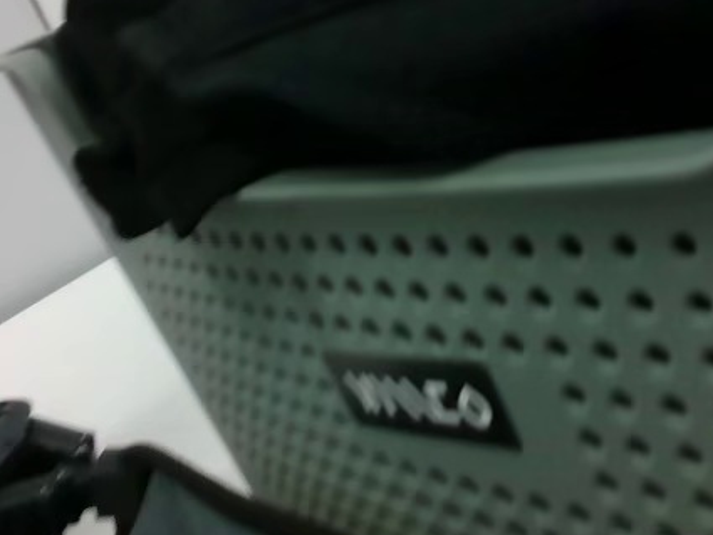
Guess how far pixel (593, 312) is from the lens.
6.8 in

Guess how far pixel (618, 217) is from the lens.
6.2 in

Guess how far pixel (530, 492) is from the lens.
8.6 in

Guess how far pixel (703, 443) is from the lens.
6.8 in

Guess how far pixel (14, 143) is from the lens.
31.6 in

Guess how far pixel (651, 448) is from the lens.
7.2 in

